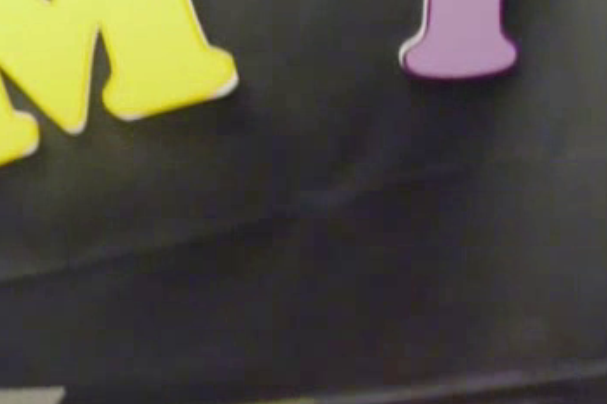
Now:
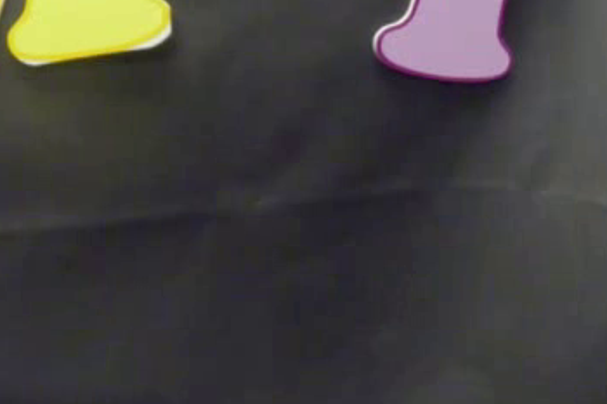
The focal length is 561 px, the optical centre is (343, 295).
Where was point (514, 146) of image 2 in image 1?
[533, 122]
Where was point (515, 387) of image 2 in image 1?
[570, 324]
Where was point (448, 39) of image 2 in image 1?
[461, 44]
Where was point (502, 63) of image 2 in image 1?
[510, 56]
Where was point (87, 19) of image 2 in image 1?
[167, 76]
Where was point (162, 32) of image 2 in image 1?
[231, 78]
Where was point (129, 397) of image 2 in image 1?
[249, 372]
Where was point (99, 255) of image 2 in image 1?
[210, 259]
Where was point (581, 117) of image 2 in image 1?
[583, 93]
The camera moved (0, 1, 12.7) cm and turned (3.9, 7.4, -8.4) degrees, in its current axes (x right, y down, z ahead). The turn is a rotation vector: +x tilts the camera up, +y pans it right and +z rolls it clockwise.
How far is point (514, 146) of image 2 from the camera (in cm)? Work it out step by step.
In image 1: (533, 122)
Lens distortion: too large to triangulate
Depth by eye ≈ 52.1 cm
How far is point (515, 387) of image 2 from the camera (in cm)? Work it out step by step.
In image 1: (570, 324)
Lens distortion: too large to triangulate
Depth by eye ≈ 63.5 cm
